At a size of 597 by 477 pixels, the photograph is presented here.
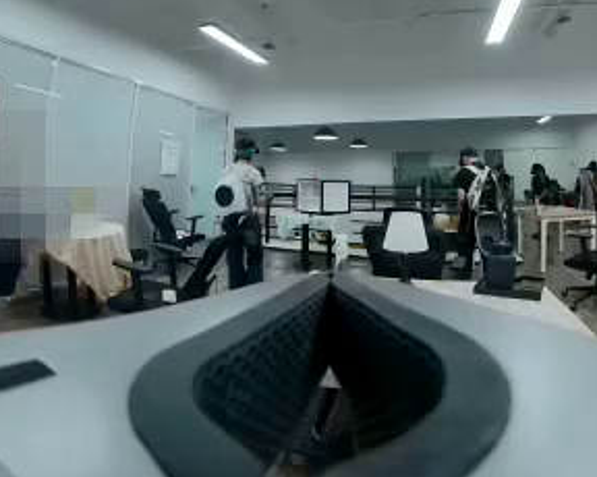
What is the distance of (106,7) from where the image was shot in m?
2.75

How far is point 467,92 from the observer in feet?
12.21

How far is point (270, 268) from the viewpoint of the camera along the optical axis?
14.856ft

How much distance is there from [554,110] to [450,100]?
153.3 cm

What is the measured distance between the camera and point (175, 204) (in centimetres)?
452.3

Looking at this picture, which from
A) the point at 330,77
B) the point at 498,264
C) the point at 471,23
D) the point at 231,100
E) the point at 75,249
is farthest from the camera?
the point at 231,100

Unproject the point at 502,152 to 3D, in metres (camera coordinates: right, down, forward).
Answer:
(3.796, -1.379, 4.970)

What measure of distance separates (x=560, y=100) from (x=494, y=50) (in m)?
1.23

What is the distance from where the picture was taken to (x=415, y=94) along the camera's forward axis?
13.270 feet

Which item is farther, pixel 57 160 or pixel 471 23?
pixel 471 23

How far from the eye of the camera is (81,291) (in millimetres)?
2586

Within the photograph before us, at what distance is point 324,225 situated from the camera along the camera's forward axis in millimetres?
4079

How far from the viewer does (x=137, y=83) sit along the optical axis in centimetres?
344.7

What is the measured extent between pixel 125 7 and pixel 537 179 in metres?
6.95

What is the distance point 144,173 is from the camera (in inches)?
152.67

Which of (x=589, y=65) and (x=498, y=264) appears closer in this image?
(x=498, y=264)

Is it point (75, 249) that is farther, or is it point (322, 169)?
point (322, 169)

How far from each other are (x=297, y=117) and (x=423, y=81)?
2137 millimetres

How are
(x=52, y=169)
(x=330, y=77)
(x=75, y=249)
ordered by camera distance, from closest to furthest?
(x=75, y=249), (x=52, y=169), (x=330, y=77)

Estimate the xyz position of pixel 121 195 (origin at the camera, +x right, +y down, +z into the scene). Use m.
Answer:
(-2.143, -0.399, 3.627)

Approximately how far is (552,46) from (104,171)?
6212mm

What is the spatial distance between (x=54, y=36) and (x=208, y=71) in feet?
8.37

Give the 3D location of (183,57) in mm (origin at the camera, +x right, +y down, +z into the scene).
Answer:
(-1811, -2561, 4034)
